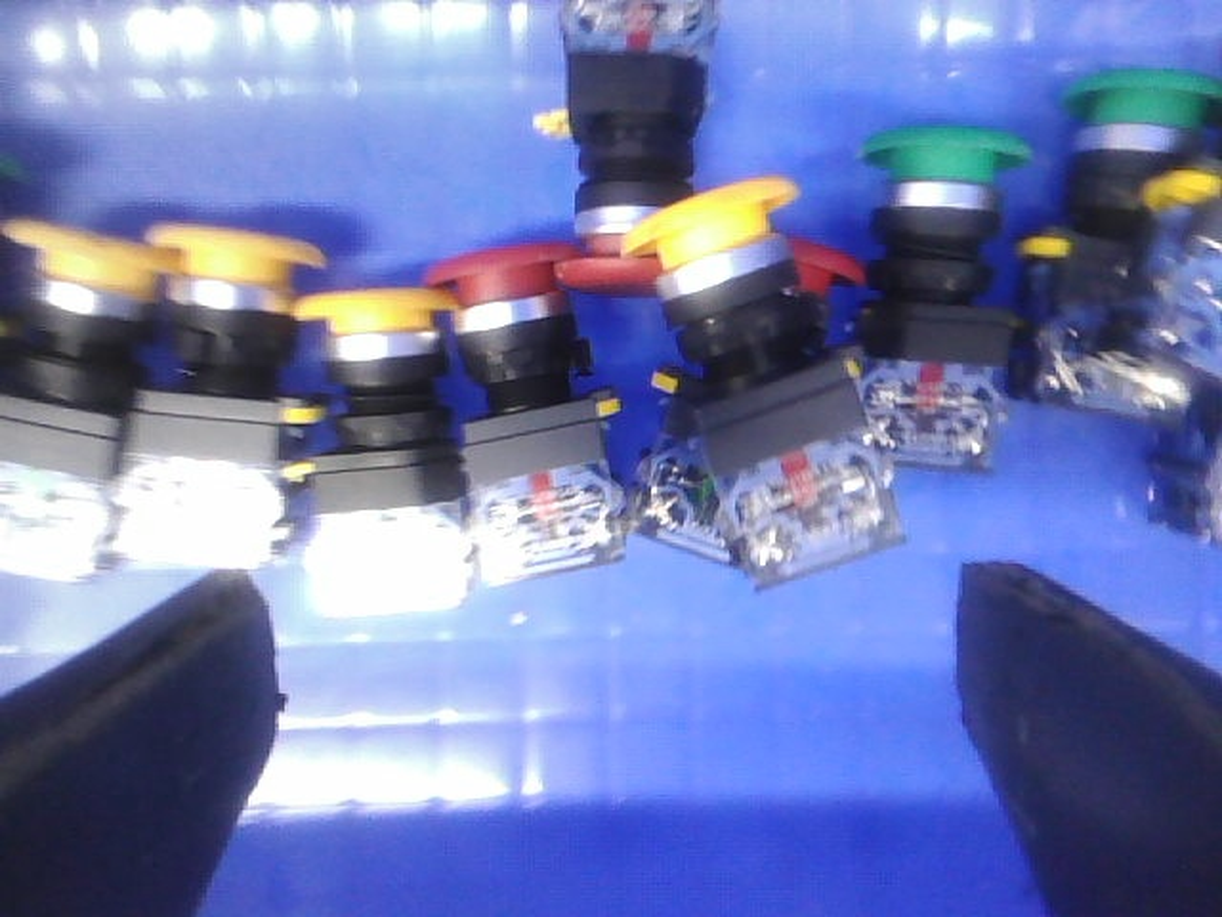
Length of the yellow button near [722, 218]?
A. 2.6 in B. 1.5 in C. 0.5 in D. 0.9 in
B

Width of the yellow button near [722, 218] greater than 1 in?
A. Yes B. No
B

